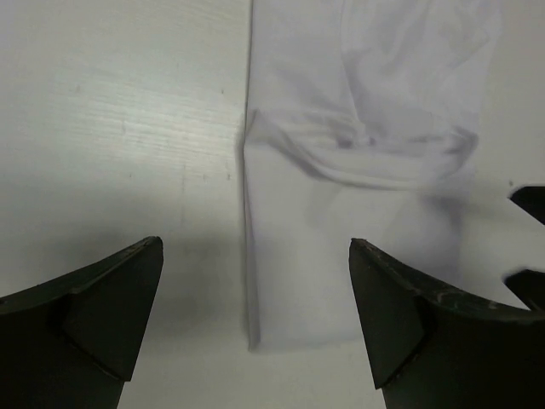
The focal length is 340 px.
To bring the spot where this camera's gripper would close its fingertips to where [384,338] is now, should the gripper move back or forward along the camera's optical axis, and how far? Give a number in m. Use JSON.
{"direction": "back", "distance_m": 0.045}

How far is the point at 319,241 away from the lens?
0.275 metres

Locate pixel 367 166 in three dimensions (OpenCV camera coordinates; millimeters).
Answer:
(86, -35, 284)

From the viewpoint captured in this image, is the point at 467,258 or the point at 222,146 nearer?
the point at 222,146

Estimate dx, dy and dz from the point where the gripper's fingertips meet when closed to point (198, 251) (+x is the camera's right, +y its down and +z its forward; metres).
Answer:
(-0.043, 0.015, 0.091)

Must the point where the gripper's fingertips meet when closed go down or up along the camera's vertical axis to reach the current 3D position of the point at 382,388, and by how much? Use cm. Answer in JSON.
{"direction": "down", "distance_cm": 4.1}

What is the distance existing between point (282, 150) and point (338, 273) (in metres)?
0.115

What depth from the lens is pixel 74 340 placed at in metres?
0.084

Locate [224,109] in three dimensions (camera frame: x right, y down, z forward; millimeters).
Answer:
(-29, -70, 237)

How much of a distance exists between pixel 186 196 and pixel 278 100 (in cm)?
9.9

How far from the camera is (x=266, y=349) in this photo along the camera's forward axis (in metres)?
0.269

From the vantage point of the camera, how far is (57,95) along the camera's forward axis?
0.200m

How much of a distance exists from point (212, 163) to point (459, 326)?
19.7cm

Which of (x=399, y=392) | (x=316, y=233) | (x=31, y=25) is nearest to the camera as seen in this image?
(x=399, y=392)

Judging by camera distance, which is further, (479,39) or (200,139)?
(479,39)

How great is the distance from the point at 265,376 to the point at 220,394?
0.123 ft

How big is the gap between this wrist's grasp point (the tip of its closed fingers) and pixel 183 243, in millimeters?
102

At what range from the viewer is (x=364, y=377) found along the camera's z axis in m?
0.309

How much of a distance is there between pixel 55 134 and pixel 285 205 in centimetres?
16.1

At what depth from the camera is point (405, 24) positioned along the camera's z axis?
0.283 meters

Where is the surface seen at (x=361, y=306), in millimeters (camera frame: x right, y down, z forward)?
(37, 38, 129)

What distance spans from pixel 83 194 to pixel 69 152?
27 mm

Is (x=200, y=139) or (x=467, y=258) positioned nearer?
(x=200, y=139)

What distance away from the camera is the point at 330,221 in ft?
0.909

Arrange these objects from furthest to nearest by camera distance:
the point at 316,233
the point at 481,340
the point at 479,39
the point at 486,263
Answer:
the point at 486,263, the point at 479,39, the point at 316,233, the point at 481,340

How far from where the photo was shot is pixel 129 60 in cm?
21.2

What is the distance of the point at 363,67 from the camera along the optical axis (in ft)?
0.895
